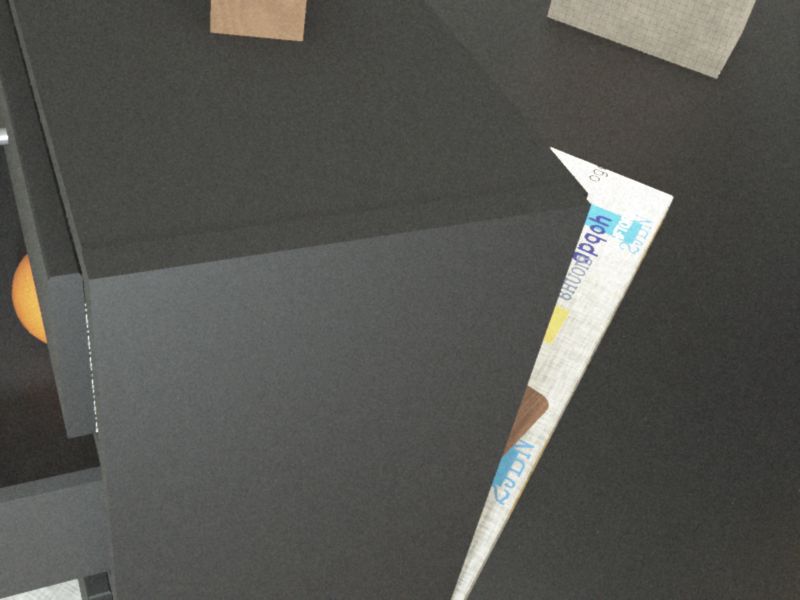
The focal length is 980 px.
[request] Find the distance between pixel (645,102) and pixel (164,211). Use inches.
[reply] ~102.7 inches
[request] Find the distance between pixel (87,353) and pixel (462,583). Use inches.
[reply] ~14.7 inches
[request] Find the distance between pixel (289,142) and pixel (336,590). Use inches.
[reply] ~10.8 inches
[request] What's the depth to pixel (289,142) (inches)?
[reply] ~16.2 inches
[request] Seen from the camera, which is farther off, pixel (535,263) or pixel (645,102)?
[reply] pixel (645,102)
